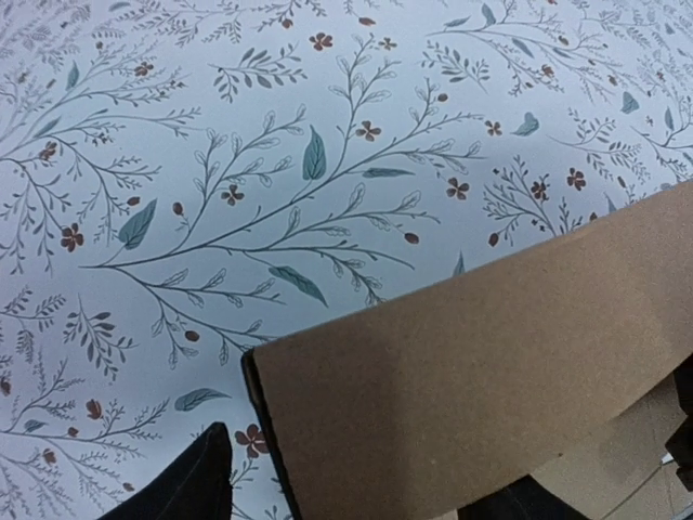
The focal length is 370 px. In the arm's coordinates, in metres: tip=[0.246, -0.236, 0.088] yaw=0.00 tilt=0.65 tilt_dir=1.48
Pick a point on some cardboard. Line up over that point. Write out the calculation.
Cardboard: pixel (405, 408)
Going straight down, the gripper lands at: (344, 445)
Error right in the image: about 0.008 m
Error up in the image: about 0.018 m
Image right, in the arm's axes = (cos(yaw), sin(yaw)) = (cos(0.00), sin(0.00)) = (1.000, 0.000)
Image up, in the arm's axes = (-sin(yaw), cos(yaw)) = (0.000, 1.000)
Move = error right * image right + error up * image up = 0.008 * (1.000, 0.000) + 0.018 * (0.000, 1.000) = (0.008, 0.018) m
Target = tip + move = (0.246, -0.236) + (0.008, 0.018) = (0.254, -0.218) m
Length of the move = sqrt(0.008^2 + 0.018^2) = 0.01970 m
Lined up before the move (within 0.02 m)? 0.01970 < 0.02, so yes
